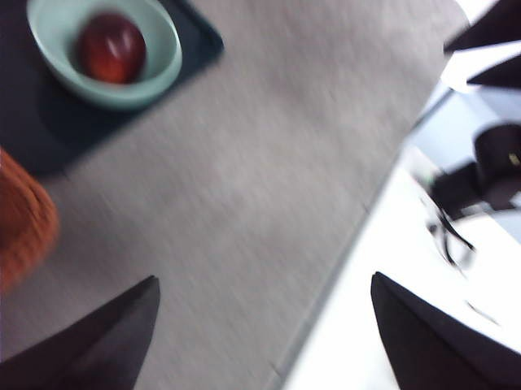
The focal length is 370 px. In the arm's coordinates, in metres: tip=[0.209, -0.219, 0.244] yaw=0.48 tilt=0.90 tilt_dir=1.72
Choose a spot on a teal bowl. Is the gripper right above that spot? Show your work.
Teal bowl: at (57, 20)
Going straight down, the gripper lands at: (166, 348)
Error right in the picture ~ -0.138 m
Error up in the picture ~ 0.268 m
Picture right, in the arm's axes = (cos(yaw), sin(yaw)) = (cos(0.48), sin(0.48)) = (0.887, 0.462)
Picture up, in the arm's axes = (-sin(yaw), cos(yaw)) = (-0.462, 0.887)
Move = error right * picture right + error up * picture up = -0.138 * (0.887, 0.462) + 0.268 * (-0.462, 0.887) = (-0.246, 0.174) m
New position = tip + move = (0.209, -0.219) + (-0.246, 0.174) = (-0.037, -0.045) m
Distance to move = sqrt((-0.246)**2 + 0.174**2) = 0.301 m
Lined up (within 0.02 m)? 0.301 >= 0.02, so no
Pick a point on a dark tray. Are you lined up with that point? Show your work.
Dark tray: at (50, 127)
Going straight down, the gripper lands at: (166, 348)
Error right in the picture ~ -0.125 m
Error up in the picture ~ 0.176 m
Picture right, in the arm's axes = (cos(yaw), sin(yaw)) = (cos(0.48), sin(0.48)) = (0.887, 0.462)
Picture up, in the arm's axes = (-sin(yaw), cos(yaw)) = (-0.462, 0.887)
Move = error right * picture right + error up * picture up = -0.125 * (0.887, 0.462) + 0.176 * (-0.462, 0.887) = (-0.192, 0.098) m
New position = tip + move = (0.209, -0.219) + (-0.192, 0.098) = (0.017, -0.121) m
Distance to move = sqrt((-0.192)**2 + 0.098**2) = 0.216 m
Lined up (within 0.02 m)? 0.216 >= 0.02, so no
